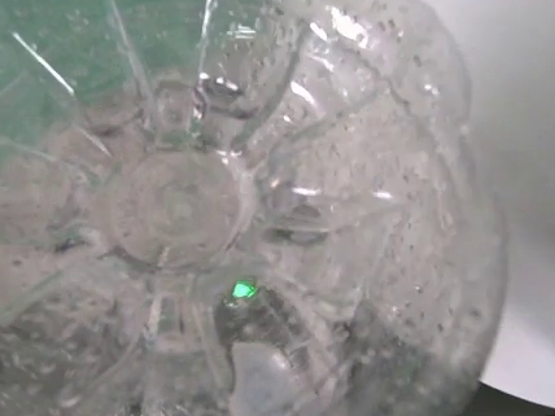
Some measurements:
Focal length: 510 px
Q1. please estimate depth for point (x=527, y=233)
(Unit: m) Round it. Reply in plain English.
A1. Point (x=527, y=233) sits 0.17 m from the camera.

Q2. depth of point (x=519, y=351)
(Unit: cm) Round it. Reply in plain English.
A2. The z-distance from the camera to point (x=519, y=351) is 20 cm.

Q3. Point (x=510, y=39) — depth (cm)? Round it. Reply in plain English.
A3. The estimated depth of point (x=510, y=39) from the camera is 14 cm.

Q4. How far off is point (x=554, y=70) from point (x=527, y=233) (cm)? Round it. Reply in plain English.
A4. In the real scene, point (x=527, y=233) and point (x=554, y=70) are separated by 6 cm, point to point.

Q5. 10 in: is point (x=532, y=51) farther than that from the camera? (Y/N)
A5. N

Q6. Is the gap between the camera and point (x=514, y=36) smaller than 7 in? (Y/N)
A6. Y

